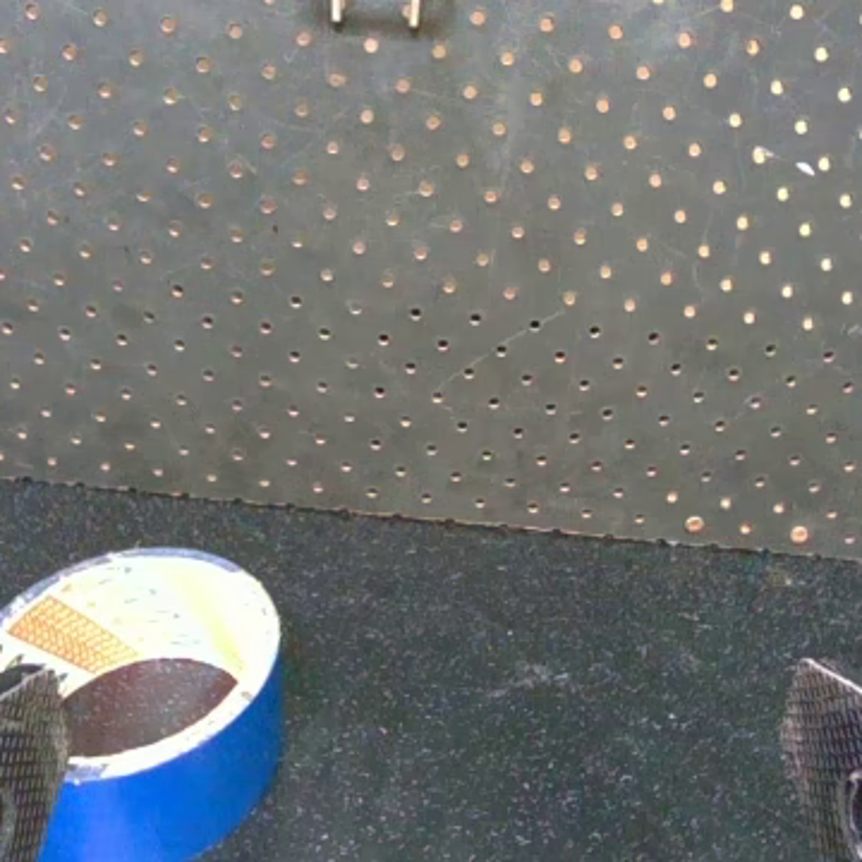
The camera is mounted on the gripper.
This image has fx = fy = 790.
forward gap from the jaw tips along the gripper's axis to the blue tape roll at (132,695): 12.6 cm
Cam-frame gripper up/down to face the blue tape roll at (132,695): Down
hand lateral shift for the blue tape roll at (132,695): Left: 10.7 cm
